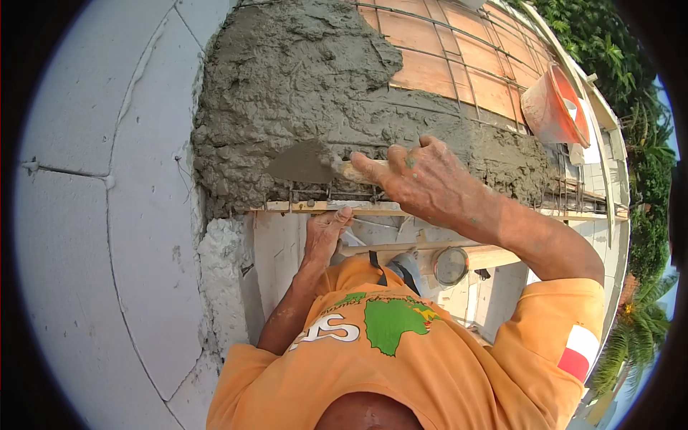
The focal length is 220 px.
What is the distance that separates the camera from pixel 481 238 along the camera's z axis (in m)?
0.187

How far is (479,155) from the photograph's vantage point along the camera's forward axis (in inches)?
15.61

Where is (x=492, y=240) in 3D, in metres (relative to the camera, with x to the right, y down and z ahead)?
(0.138, 0.024, 0.182)

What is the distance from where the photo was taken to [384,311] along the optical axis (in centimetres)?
26.6

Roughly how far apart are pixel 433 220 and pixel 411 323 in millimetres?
128

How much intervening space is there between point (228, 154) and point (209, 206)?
0.108 m

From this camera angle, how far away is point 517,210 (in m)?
0.173

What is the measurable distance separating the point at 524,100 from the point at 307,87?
1.878 ft

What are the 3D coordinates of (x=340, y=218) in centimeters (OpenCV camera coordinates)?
(-1.9, 0.4, 38.2)

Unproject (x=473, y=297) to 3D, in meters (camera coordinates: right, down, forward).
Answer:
(2.493, 1.681, 3.750)

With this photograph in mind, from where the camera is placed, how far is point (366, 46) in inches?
14.19

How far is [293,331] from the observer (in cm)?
34.6

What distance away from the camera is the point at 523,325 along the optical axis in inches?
6.60

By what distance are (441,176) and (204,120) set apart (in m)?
0.416

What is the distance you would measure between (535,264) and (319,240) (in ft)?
1.069

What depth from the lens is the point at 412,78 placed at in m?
0.392

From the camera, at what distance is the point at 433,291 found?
3.610m
